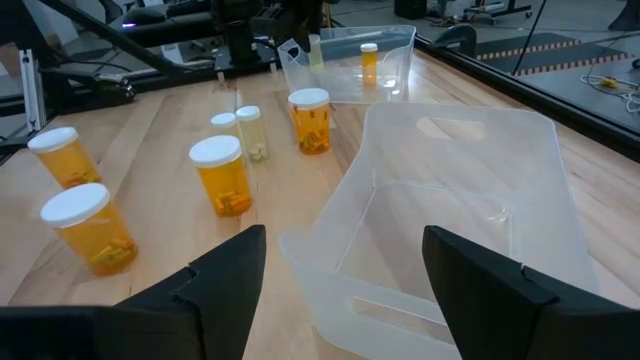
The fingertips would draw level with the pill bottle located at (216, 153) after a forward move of 17.1 centimetres.
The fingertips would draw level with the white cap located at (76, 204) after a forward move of 11.8 centimetres.
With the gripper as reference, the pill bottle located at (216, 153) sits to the left.
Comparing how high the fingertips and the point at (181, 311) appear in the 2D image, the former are higher.
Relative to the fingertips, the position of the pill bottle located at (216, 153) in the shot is higher.
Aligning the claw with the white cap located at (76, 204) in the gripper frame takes 18.7 centimetres to the left and 4.3 centimetres down.
